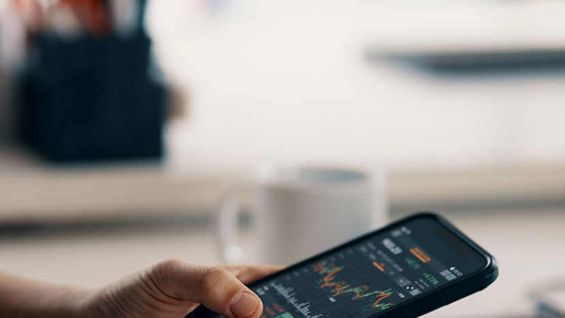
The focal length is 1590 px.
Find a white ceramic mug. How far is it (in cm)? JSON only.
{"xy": [301, 209], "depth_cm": 94.5}
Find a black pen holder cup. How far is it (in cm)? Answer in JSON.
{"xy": [91, 99], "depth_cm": 121.1}
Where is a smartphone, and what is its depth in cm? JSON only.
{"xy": [346, 297], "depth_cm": 79.6}
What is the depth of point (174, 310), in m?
0.80
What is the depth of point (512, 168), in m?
1.27
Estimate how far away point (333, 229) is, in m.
0.94
